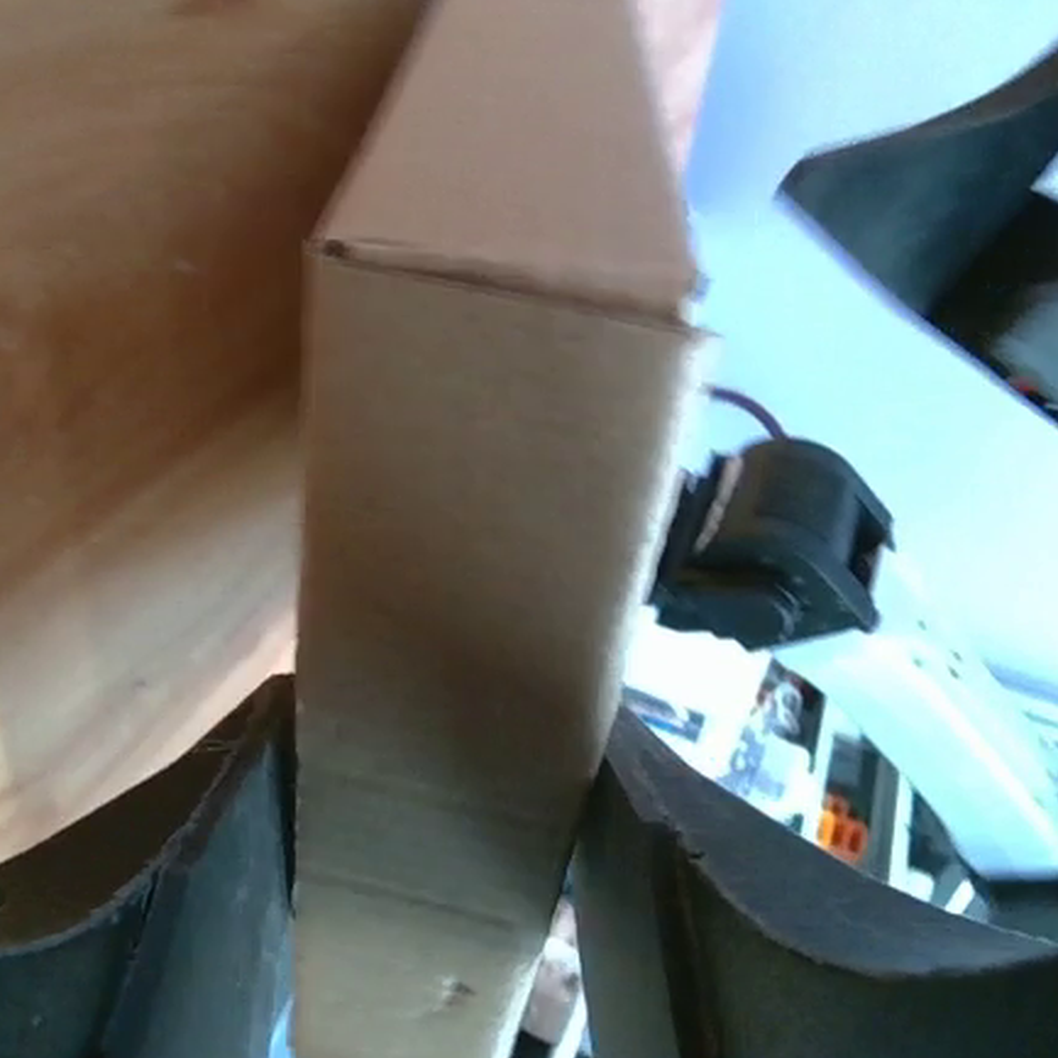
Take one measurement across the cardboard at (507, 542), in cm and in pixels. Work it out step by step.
Real size ≈ 3.2 cm
Endpoints: (307, 538), (656, 546)
Size in the image = √((656 − 307)² + (546 − 538)²) = 349 px
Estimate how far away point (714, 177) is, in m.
0.695
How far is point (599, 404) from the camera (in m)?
0.086
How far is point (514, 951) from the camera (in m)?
0.134
